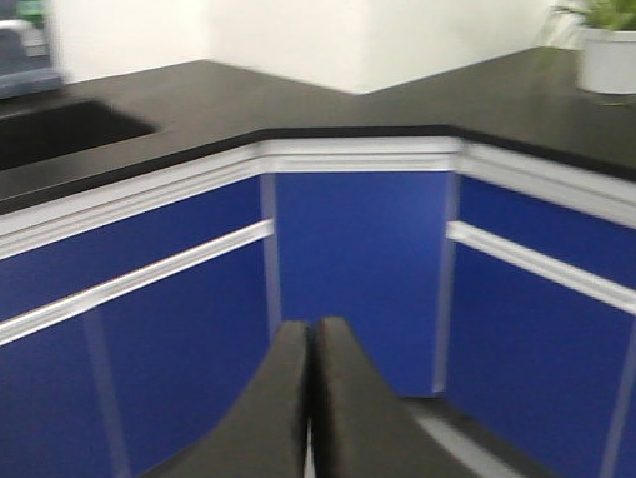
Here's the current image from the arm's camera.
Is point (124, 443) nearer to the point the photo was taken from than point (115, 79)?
yes

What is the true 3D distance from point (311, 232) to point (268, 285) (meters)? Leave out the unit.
0.16

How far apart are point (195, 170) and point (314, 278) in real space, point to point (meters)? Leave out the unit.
0.38

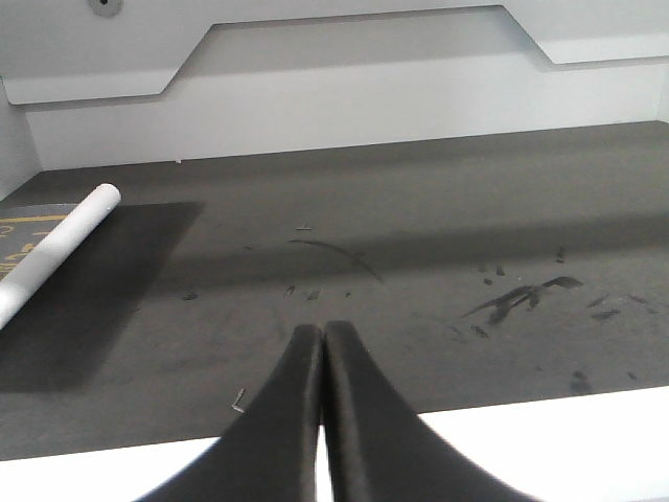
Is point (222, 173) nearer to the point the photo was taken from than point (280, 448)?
no

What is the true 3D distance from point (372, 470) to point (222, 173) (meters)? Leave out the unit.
0.87

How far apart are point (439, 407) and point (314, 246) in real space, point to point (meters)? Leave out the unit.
0.28

